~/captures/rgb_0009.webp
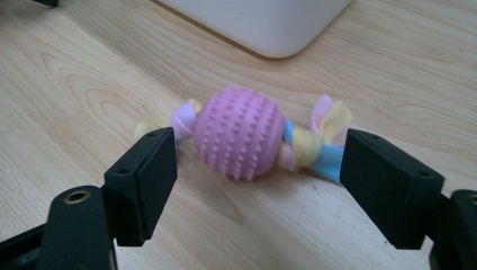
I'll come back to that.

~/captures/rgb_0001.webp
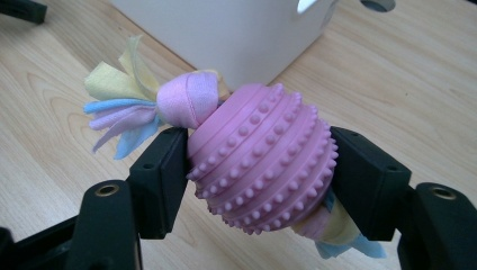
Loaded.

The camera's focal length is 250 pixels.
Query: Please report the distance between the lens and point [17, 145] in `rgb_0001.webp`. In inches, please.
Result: 8.6
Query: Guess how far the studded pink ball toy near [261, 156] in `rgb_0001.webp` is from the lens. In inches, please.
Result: 3.0
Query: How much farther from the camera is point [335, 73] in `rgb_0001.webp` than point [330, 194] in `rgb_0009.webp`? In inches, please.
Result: 4.2
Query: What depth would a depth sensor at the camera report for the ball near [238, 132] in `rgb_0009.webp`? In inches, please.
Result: 5.0
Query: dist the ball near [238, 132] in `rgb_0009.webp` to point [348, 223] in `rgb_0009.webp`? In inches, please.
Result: 3.7
